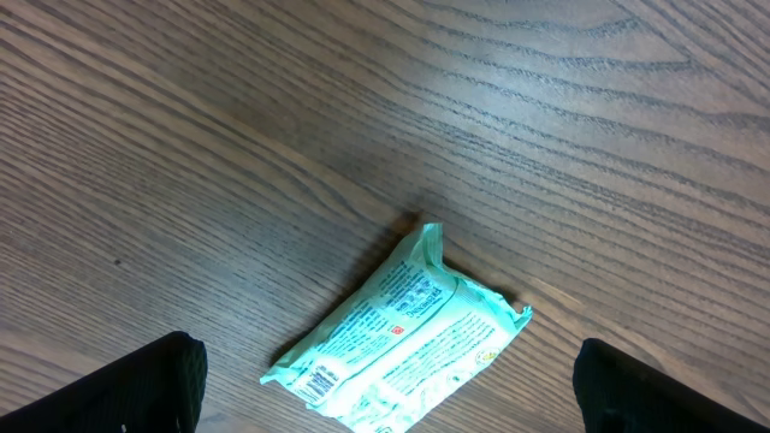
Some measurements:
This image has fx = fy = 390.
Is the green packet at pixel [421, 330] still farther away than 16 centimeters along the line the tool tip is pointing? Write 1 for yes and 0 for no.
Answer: 0
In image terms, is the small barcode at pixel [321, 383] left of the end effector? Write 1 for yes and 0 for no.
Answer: 1
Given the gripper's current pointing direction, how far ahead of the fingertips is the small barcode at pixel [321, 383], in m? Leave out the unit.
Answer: 0.071
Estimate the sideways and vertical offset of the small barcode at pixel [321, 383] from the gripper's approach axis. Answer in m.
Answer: left: 0.032 / down: 0.091
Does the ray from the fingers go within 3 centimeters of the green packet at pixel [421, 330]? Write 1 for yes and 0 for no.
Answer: 0
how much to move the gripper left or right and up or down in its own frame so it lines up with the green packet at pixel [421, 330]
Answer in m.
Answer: right: 0.017 / down: 0.054
